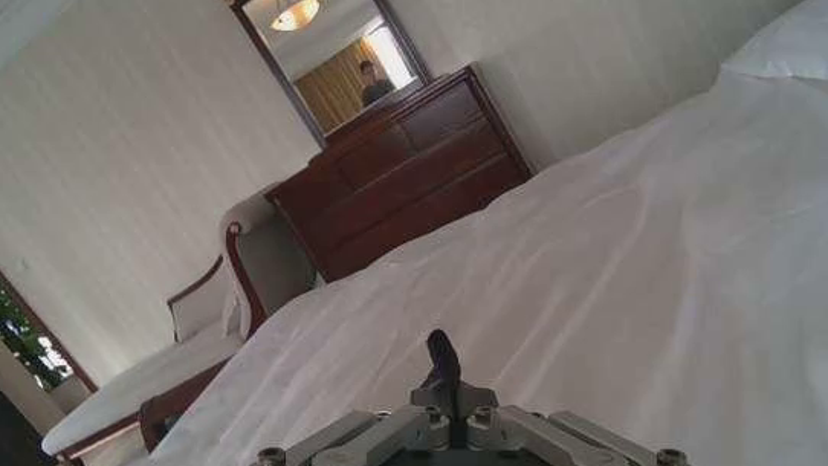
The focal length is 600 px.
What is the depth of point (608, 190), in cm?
86.7
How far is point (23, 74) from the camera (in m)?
3.382
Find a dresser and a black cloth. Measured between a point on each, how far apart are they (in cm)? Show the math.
Dresser: pixel (425, 158), depth ≈ 276.2 cm
Black cloth: pixel (378, 89), depth ≈ 312.2 cm
Offset in the image plane ≈ 48.8 cm
Depth offset = 312.2 - 276.2 = 36.0 cm
Distance = sqrt(offset in the image plane^2 + depth offset^2) = sqrt(48.8^2 + 36.0^2) = 60.6 cm
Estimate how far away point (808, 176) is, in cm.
55.1
